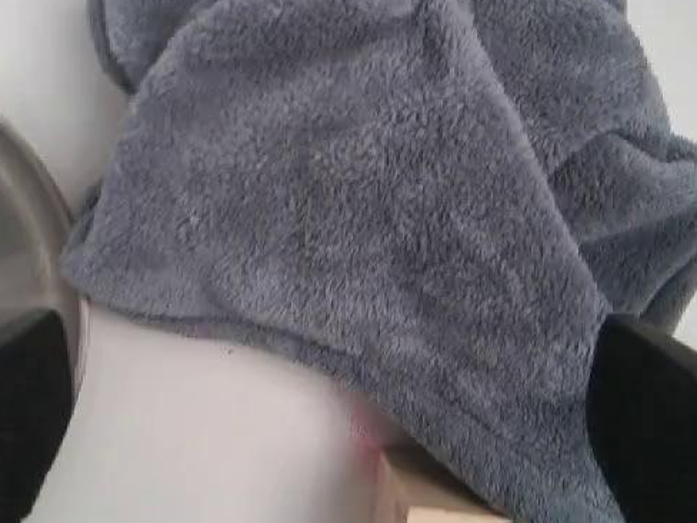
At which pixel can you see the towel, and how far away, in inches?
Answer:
(352,132), 9.2 inches
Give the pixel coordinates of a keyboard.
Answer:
Keyboard not found.
